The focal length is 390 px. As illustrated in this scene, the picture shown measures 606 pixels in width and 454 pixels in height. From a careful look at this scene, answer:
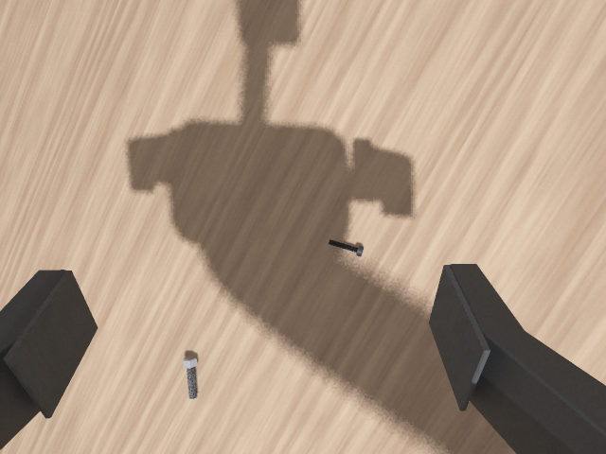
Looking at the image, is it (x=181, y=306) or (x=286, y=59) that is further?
(x=181, y=306)

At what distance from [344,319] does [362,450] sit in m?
0.074

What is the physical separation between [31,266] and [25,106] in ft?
0.352

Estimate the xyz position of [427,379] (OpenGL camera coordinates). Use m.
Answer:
(0.065, -0.080, -0.206)

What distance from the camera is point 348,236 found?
0.212 meters

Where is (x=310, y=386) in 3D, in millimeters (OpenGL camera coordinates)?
(4, -90, -222)

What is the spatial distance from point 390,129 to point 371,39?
48 mm

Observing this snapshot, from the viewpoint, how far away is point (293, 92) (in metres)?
0.216

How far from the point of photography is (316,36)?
211 mm

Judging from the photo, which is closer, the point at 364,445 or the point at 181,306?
the point at 364,445

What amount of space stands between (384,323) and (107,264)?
6.95 inches

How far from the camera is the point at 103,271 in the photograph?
0.253m

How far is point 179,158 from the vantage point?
0.772 ft

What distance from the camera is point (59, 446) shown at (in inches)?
10.59

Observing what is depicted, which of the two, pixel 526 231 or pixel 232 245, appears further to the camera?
pixel 232 245

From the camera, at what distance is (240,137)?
225 mm

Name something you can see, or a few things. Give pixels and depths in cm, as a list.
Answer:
- bolt (347, 247): 20.9 cm

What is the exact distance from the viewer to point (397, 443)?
8.33 inches
